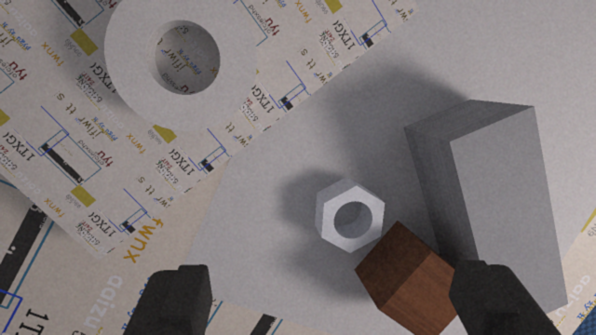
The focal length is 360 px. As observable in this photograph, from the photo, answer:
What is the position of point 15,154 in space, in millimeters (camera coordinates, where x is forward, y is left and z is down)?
(176, 138, -6)

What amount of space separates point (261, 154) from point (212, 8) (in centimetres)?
9.1

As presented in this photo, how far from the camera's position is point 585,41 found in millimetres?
240

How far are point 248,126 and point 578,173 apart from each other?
0.246 m

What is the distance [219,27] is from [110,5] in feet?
0.178

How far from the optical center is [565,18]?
0.233 m

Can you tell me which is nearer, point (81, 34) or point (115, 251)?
point (81, 34)

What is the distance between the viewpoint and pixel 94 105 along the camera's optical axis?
0.578 feet

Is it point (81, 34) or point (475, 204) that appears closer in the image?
point (81, 34)

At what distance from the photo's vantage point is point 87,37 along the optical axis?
0.169 meters

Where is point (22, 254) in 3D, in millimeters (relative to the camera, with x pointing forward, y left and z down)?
(215, 164, 52)

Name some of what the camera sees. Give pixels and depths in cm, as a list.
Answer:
- nut [358, 227]: 23.5 cm
- book [131, 156]: 18.5 cm
- block [491, 192]: 19.4 cm
- cube [409, 282]: 20.9 cm

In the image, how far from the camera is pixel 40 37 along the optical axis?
0.543ft

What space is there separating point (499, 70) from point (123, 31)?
0.221m

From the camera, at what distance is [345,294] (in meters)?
0.258

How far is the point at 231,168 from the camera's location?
222mm

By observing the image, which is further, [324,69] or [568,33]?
[568,33]

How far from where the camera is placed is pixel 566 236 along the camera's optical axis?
0.912 ft
